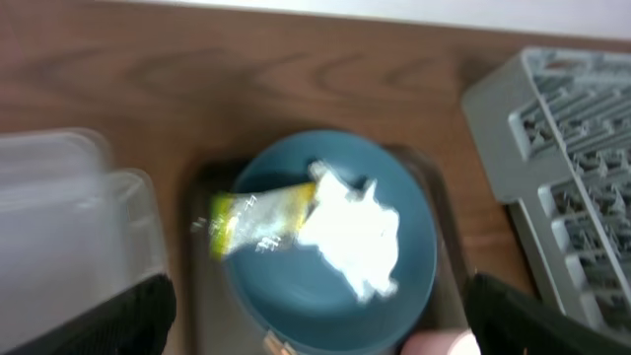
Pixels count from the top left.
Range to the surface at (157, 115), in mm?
Looks like 324 mm.
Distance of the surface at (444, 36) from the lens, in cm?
Roughly 50 cm.
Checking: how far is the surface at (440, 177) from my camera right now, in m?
About 0.40 m.
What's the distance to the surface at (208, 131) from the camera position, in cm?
Around 33 cm.
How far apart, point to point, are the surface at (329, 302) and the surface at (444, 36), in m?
Roughly 0.43 m.
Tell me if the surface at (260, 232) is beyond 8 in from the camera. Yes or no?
Yes.
